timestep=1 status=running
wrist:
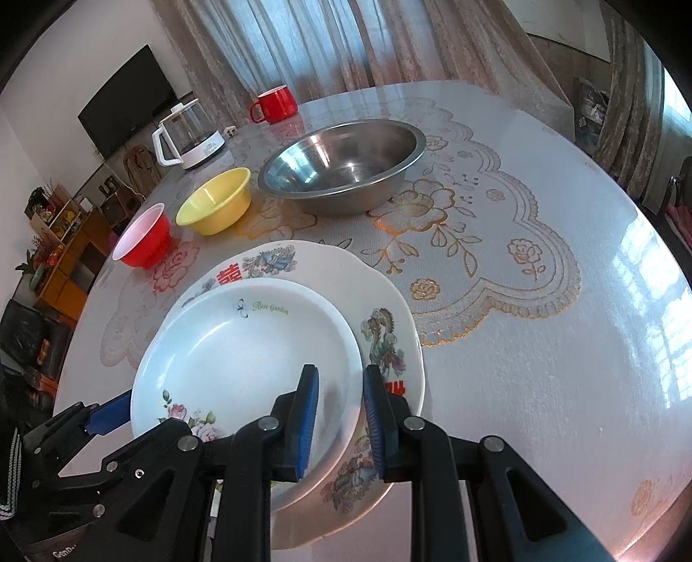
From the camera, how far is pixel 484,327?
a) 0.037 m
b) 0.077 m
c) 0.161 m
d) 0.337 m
c) 0.161 m

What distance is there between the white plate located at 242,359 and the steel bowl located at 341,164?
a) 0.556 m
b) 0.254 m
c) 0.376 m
b) 0.254 m

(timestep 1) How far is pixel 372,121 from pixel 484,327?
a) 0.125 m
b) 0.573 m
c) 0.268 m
c) 0.268 m

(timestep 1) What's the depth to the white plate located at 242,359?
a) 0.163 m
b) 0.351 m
a) 0.163 m

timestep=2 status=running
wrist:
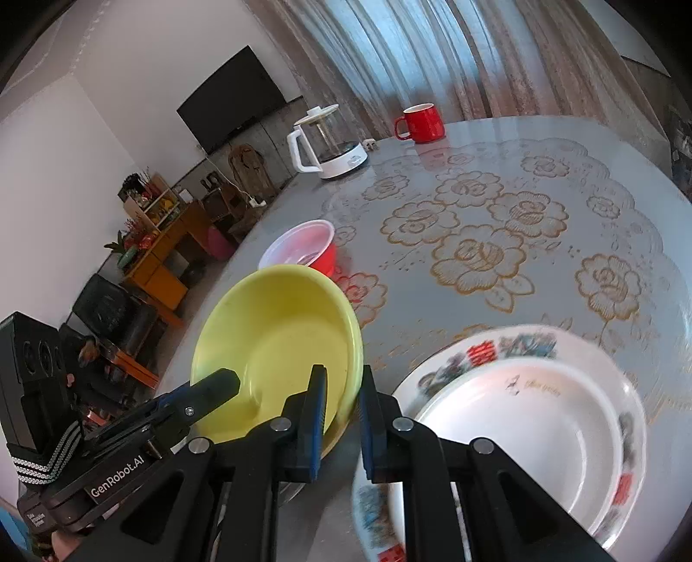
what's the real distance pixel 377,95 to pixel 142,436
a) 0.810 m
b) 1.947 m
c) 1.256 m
b) 1.947 m

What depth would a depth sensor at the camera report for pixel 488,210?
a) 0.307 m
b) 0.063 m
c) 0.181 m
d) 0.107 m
a) 0.307 m

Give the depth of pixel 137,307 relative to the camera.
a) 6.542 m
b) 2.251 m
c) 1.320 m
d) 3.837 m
b) 2.251 m

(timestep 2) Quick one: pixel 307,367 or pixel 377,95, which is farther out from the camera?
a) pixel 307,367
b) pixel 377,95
b) pixel 377,95

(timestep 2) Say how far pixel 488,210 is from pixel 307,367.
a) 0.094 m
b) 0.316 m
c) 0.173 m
b) 0.316 m

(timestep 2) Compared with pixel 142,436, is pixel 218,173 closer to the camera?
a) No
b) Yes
a) No

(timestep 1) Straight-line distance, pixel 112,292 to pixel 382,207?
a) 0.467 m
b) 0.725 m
a) 0.467 m

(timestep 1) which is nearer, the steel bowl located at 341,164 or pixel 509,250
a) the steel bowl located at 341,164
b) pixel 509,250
b) pixel 509,250

